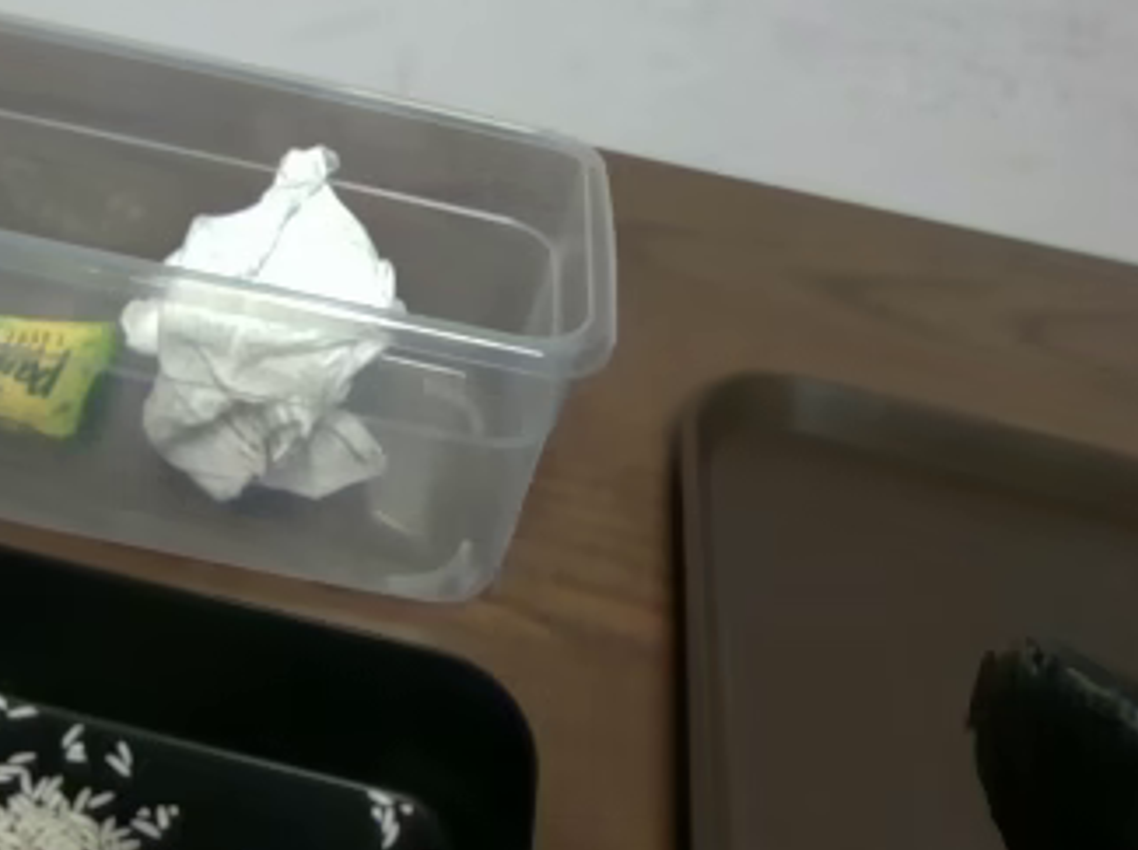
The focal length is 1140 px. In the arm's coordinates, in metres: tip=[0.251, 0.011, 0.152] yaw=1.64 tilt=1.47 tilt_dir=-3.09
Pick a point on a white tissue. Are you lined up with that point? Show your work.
White tissue: at (246, 425)
Where the gripper would land if lowered vertically: below the picture
Gap right in the picture ≈ -0.028 m
Gap up in the picture ≈ 0.164 m
Picture right, in the arm's axes = (cos(yaw), sin(yaw)) = (cos(1.64), sin(1.64)) = (-0.069, 0.998)
Picture up, in the arm's axes = (-sin(yaw), cos(yaw)) = (-0.998, -0.069)
Move = gap right * picture right + gap up * picture up = -0.028 * (-0.069, 0.998) + 0.164 * (-0.998, -0.069) = (-0.162, -0.039) m
Goal = tip + move = (0.251, 0.011) + (-0.162, -0.039) = (0.089, -0.028) m
Distance to move = sqrt((-0.162)^2 + (-0.039)^2) = 0.167 m
Lined up (within 0.02 m)? 0.167 >= 0.02, so no
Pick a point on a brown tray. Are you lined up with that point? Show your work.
Brown tray: at (908, 533)
Where the gripper would land if lowered vertically: below the picture
Gap right in the picture ≈ 0.195 m
Gap up in the picture ≈ 0.224 m
Picture right, in the arm's axes = (cos(yaw), sin(yaw)) = (cos(1.64), sin(1.64)) = (-0.069, 0.998)
Picture up, in the arm's axes = (-sin(yaw), cos(yaw)) = (-0.998, -0.069)
Move = gap right * picture right + gap up * picture up = 0.195 * (-0.069, 0.998) + 0.224 * (-0.998, -0.069) = (-0.237, 0.179) m
Goal = tip + move = (0.251, 0.011) + (-0.237, 0.179) = (0.014, 0.190) m
Distance to move = sqrt((-0.237)^2 + 0.179^2) = 0.297 m
Lined up (within 0.02 m)? 0.297 >= 0.02, so no
